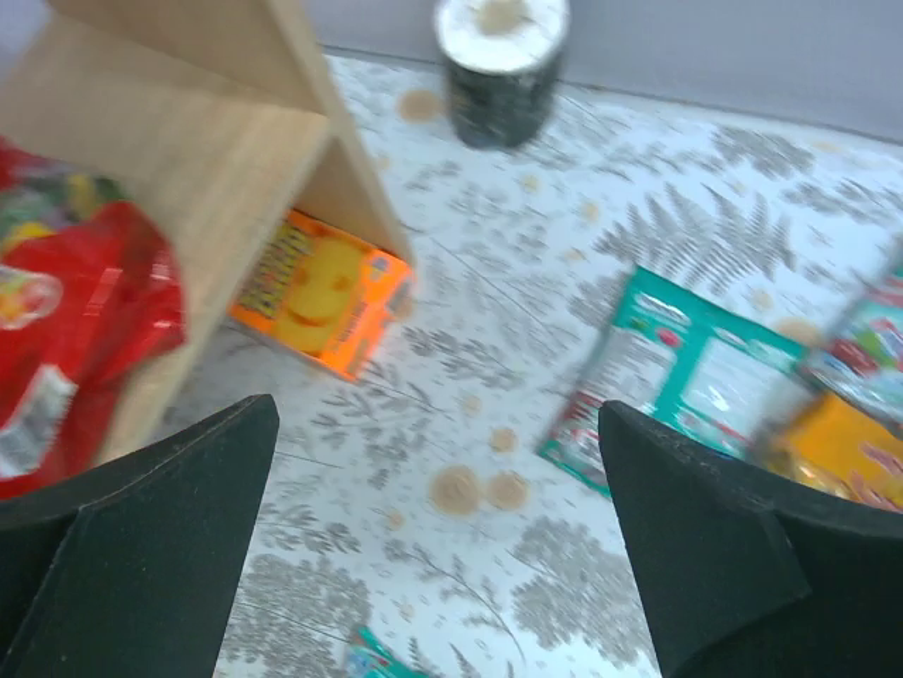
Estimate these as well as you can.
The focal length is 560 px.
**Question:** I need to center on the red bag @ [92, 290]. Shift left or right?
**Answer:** left

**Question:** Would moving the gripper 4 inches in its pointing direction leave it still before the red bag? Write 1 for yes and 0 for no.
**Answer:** 0

